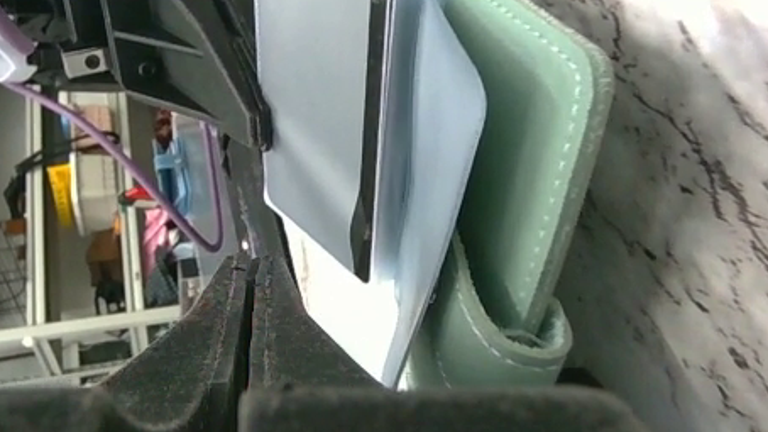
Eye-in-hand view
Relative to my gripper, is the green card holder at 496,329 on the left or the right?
right
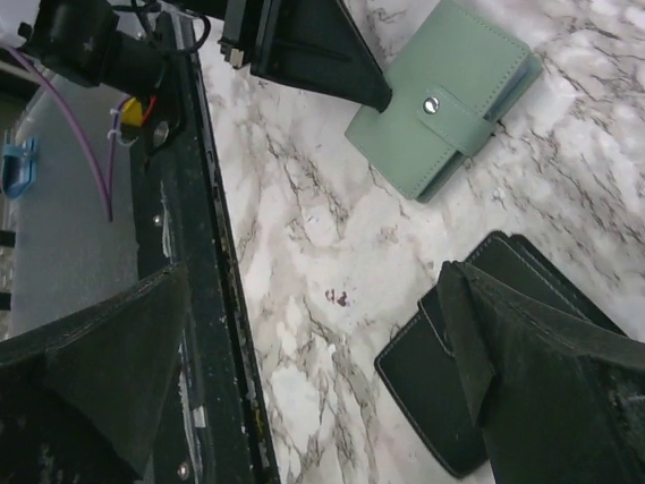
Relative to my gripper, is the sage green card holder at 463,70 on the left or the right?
right
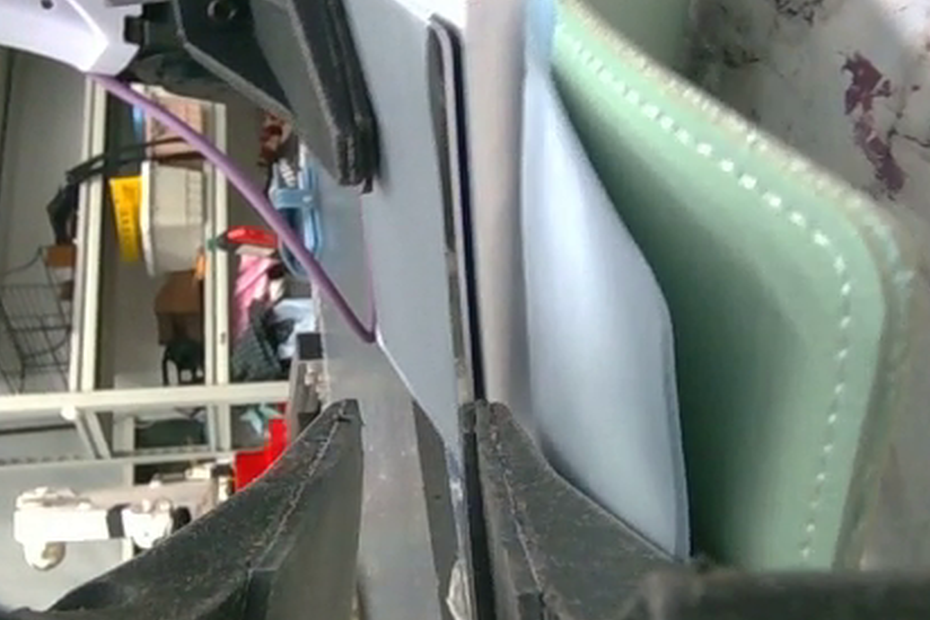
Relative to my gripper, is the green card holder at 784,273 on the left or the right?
right
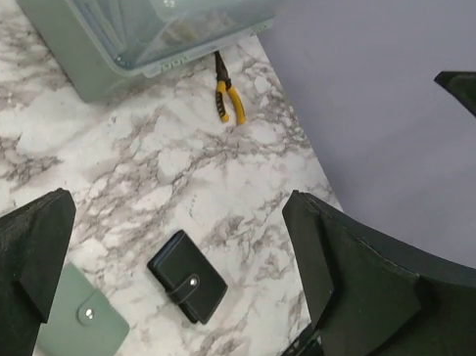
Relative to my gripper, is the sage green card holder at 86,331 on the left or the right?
left
